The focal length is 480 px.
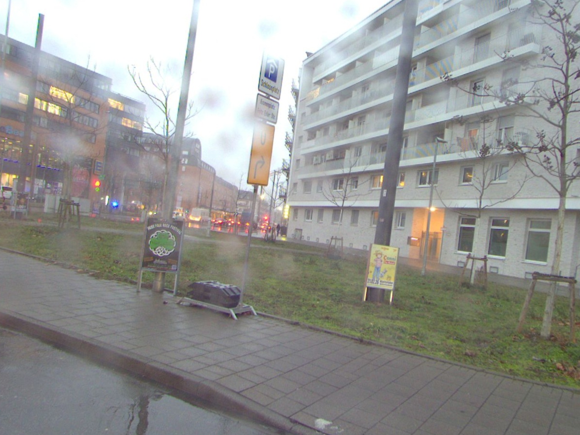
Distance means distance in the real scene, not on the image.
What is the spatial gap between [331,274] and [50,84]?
37.1 feet

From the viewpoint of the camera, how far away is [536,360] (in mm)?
6453

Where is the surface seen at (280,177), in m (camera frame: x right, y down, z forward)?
(-0.14, -0.57, 7.19)

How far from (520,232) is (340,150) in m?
24.9

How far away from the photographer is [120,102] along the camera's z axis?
17715 millimetres

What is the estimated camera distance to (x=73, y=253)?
479 inches

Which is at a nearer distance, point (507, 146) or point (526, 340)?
point (507, 146)

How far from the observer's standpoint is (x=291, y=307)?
8402 mm

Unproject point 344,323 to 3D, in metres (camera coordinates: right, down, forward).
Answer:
(0.87, 1.64, 7.59)

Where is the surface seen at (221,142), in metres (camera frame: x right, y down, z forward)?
(-1.00, -1.05, 7.08)

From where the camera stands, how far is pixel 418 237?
36673 millimetres

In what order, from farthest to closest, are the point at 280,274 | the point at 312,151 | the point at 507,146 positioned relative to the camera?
the point at 312,151 > the point at 280,274 > the point at 507,146

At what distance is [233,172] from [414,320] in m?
4.19

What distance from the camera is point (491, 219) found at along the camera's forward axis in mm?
29333

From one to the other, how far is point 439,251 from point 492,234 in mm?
8043

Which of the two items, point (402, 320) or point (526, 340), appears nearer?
point (526, 340)

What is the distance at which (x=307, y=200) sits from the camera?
54370 mm

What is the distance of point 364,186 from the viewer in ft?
140

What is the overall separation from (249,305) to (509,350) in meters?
4.12

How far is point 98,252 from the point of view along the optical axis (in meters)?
12.5

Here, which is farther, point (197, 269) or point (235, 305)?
point (197, 269)

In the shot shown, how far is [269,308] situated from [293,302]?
69 cm

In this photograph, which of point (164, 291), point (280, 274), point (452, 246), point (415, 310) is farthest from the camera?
point (452, 246)
